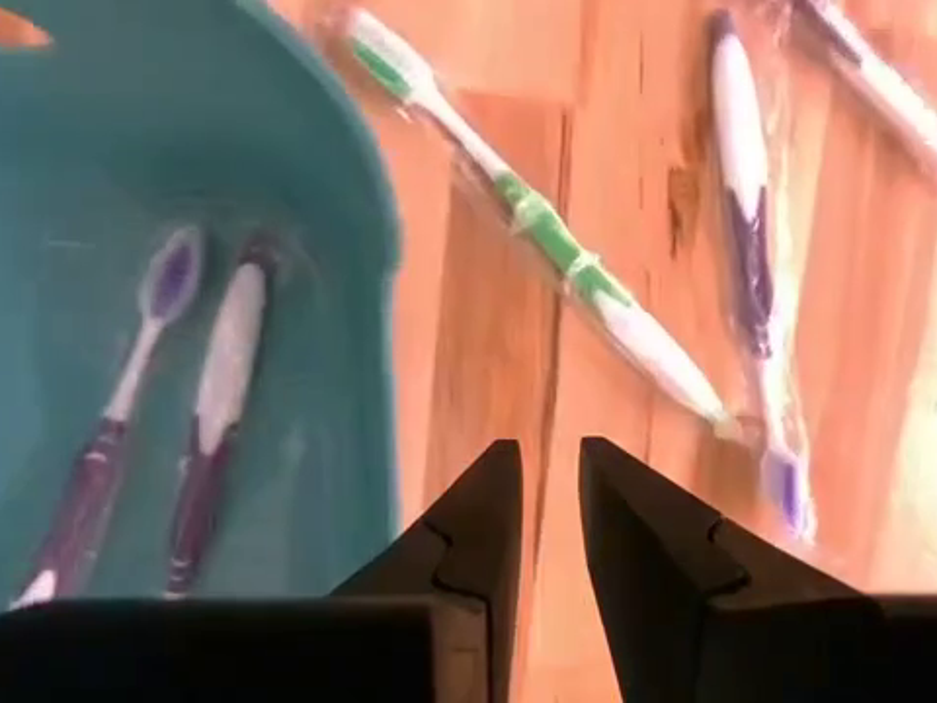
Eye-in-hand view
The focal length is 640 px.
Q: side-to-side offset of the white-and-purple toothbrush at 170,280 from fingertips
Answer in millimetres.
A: left 114 mm
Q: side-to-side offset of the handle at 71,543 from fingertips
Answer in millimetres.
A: left 149 mm
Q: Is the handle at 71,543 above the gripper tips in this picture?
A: nope
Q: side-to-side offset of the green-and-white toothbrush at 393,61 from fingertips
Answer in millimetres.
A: left 44 mm
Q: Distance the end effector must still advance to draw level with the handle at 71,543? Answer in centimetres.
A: about 7.3 cm
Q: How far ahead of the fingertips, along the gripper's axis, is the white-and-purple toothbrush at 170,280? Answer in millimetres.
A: about 99 mm
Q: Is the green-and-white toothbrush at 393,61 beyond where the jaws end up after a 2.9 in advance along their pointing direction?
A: yep
